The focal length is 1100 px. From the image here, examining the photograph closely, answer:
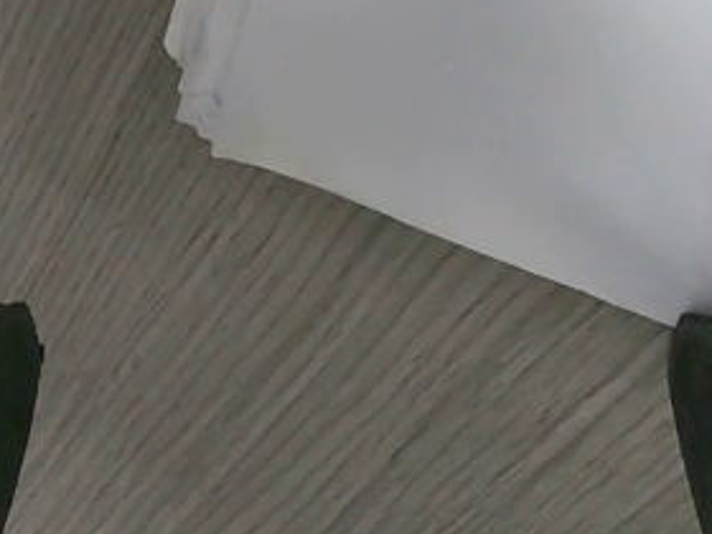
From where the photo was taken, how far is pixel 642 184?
0.141 metres

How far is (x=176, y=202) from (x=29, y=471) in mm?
74

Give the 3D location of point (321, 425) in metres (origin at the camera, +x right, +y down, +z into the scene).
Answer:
(-0.006, 0.026, 0.181)

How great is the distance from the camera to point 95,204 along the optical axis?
0.559 ft

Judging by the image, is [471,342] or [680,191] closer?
[680,191]

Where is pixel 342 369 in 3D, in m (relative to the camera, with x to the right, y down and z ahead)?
(-0.002, 0.016, 0.173)

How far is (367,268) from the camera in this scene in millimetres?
161

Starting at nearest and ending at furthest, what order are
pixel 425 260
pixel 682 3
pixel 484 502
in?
pixel 682 3 → pixel 425 260 → pixel 484 502

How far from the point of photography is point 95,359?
0.188 metres

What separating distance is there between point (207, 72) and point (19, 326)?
0.140 feet

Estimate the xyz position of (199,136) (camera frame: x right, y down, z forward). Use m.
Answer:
(-0.022, -0.019, 0.158)

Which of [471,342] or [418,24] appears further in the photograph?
[471,342]

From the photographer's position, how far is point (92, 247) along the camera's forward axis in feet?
0.575

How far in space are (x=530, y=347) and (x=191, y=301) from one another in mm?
54

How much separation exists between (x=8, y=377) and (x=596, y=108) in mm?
82

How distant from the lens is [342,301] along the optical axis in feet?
0.546

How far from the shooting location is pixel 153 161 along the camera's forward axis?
0.163m

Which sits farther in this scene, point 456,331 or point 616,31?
point 456,331

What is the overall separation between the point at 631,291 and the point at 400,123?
39 millimetres

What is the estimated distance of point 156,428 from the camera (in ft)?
0.634

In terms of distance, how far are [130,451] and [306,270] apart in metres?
0.056

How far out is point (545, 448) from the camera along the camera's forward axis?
0.170 metres

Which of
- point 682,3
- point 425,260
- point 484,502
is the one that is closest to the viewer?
point 682,3
